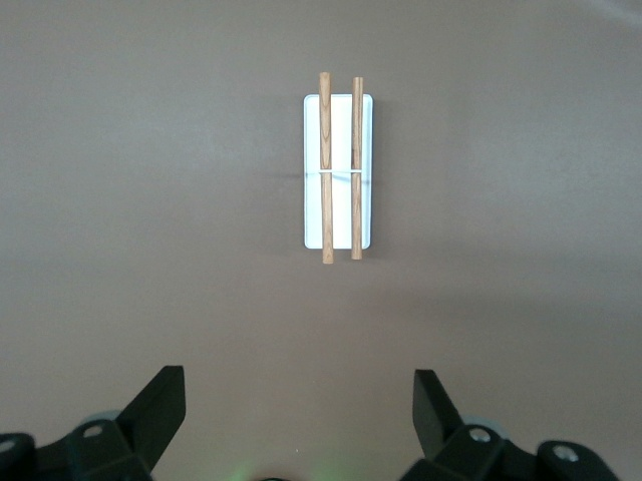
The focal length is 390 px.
- What distance separates the surface at [622, 176] from the camera?
1: 155 mm
2: 307 mm
3: 605 mm
- 3
- Need depth of the surface at [187, 78] from the camera.
1: 283 mm
2: 604 mm
3: 413 mm
- 2
- i need the depth for the surface at [300, 344]
1: 2642 mm
2: 1323 mm
3: 662 mm
- 3
- Give me the depth of the surface at [625, 121].
1: 1096 mm
2: 593 mm
3: 321 mm
4: 174 mm
- 2
- depth of the surface at [302, 404]
1: 1409 mm
2: 678 mm
- 2
